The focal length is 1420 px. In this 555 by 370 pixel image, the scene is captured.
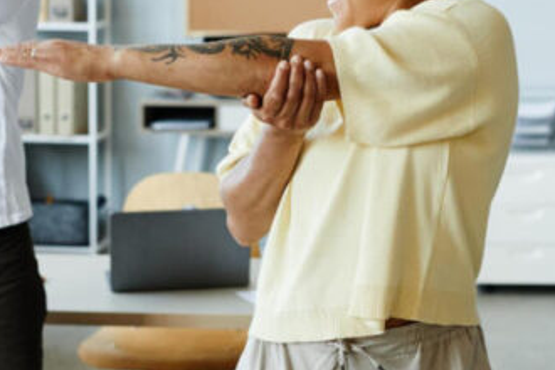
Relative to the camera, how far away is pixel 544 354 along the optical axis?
500 centimetres

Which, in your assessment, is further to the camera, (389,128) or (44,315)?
(44,315)

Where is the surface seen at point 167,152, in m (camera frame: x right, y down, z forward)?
(-0.49, -0.15, 6.41)

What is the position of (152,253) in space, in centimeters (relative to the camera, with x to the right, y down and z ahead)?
(-28, 15, 320)

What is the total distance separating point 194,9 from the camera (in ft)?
20.4

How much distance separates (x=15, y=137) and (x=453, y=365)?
119cm

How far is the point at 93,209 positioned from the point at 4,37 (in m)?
3.59

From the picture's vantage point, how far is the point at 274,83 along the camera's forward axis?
1.61m

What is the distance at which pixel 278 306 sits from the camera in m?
1.85

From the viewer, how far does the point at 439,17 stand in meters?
1.72

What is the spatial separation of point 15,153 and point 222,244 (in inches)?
25.9

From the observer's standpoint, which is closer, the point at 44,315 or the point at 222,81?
the point at 222,81

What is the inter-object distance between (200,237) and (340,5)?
1474 millimetres

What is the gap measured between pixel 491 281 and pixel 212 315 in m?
2.91

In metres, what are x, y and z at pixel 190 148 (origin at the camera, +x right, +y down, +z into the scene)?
(-0.39, -0.16, 6.36)

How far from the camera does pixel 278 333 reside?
1845 mm

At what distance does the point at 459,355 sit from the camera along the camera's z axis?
1847 mm

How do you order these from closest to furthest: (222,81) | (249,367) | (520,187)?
(222,81), (249,367), (520,187)

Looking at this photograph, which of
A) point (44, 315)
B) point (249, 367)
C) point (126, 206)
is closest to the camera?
point (249, 367)

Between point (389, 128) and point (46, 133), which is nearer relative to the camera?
point (389, 128)

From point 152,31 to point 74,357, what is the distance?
1.81 meters

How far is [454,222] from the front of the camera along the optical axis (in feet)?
5.89

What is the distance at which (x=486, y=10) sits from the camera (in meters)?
1.77
